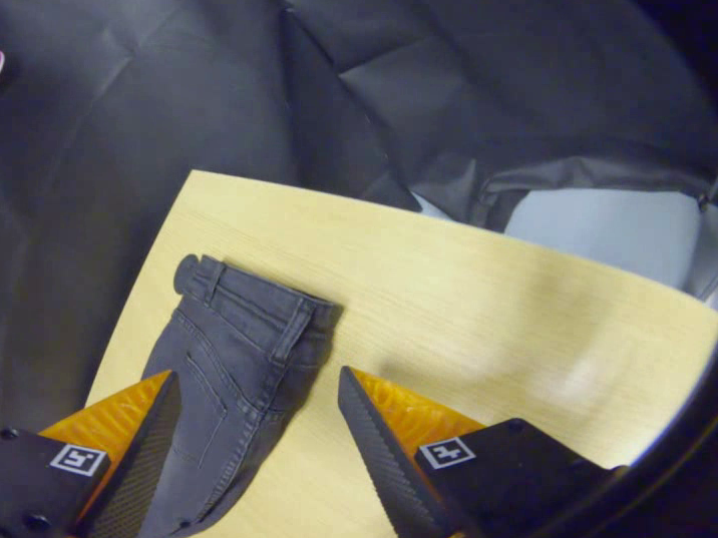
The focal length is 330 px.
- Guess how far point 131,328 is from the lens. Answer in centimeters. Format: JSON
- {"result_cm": 38.3}
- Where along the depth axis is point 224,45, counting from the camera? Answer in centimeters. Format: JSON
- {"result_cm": 37.3}
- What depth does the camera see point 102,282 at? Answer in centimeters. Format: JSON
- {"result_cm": 40.1}
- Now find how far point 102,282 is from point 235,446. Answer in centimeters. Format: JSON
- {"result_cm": 41.2}
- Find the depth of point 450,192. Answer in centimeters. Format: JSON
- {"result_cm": 91.2}
